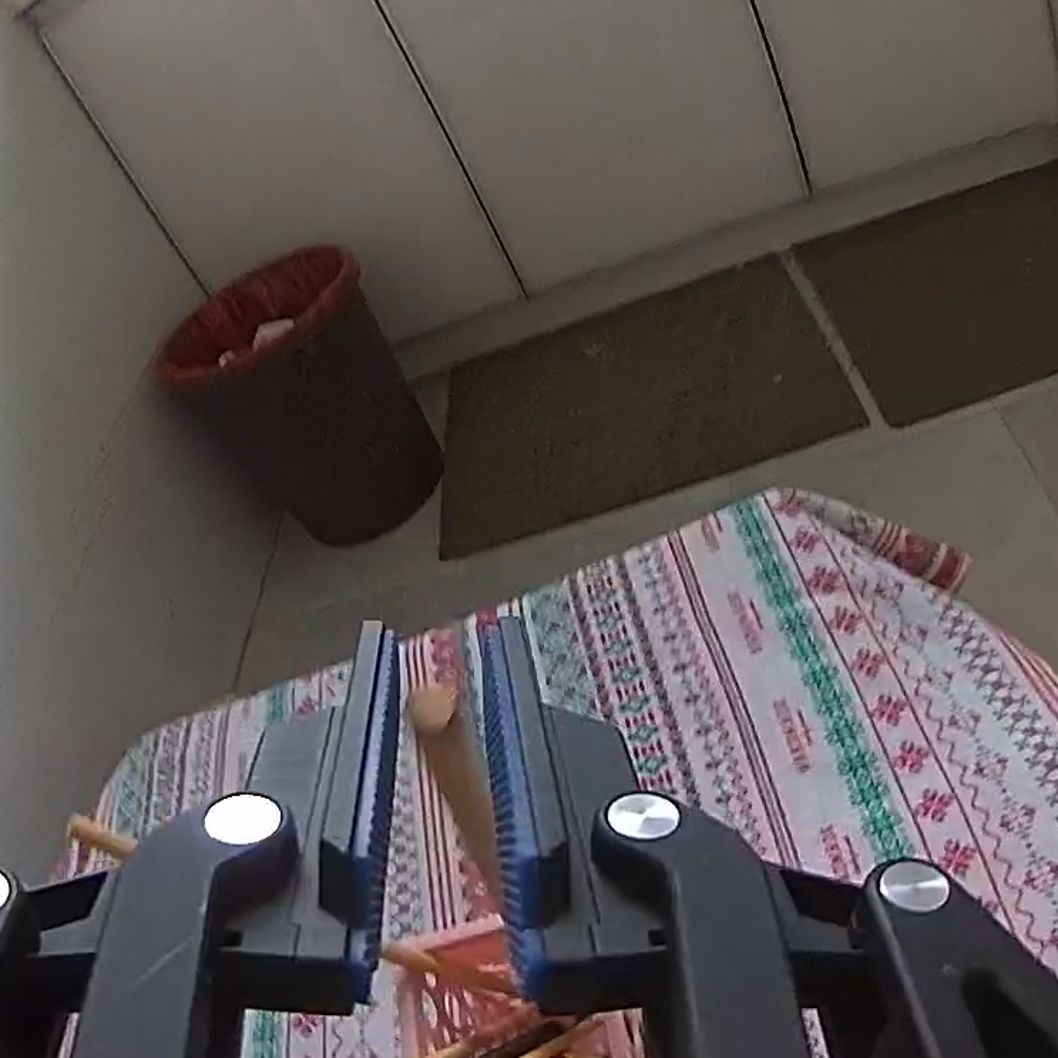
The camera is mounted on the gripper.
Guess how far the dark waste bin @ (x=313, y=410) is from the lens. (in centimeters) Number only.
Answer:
96.6
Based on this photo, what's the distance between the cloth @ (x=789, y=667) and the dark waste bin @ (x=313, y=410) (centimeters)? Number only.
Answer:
66.0
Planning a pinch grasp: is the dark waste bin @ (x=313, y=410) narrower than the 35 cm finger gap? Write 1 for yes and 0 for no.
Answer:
1
